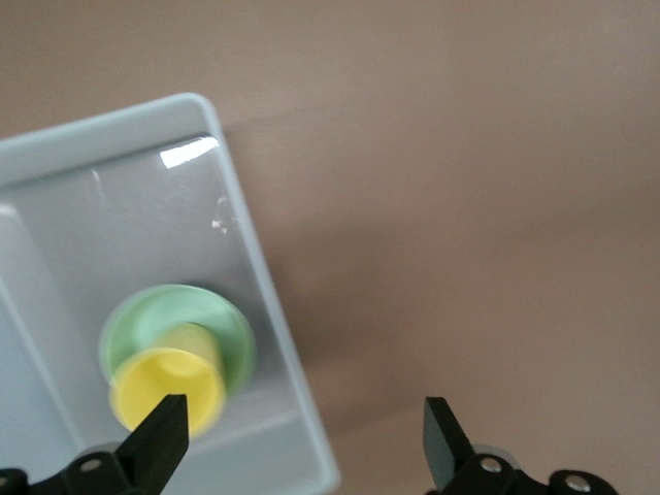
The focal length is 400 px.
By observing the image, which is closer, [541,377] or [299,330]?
[299,330]

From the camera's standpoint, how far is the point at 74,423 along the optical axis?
377 millimetres

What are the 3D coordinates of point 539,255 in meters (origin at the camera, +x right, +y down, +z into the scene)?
(0.226, 0.004, 0.435)

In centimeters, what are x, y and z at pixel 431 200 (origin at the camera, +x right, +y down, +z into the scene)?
(9.9, -5.1, 40.1)

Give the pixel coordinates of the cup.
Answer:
(167, 388)

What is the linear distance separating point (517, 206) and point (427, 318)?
0.151 metres

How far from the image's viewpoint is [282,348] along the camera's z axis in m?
0.402

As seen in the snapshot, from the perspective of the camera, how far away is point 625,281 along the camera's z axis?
463 mm

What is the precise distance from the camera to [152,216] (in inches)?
14.01

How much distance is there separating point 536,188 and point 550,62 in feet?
0.408

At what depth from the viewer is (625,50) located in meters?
0.408

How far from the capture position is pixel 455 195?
1.324 ft

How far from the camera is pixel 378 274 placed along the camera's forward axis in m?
0.406

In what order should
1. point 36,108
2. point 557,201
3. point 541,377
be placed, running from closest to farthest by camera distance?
1. point 36,108
2. point 557,201
3. point 541,377

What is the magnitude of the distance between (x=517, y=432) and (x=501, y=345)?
0.392 feet

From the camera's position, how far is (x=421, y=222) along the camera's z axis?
403mm

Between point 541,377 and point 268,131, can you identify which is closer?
point 268,131

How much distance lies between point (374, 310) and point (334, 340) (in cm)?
5.1
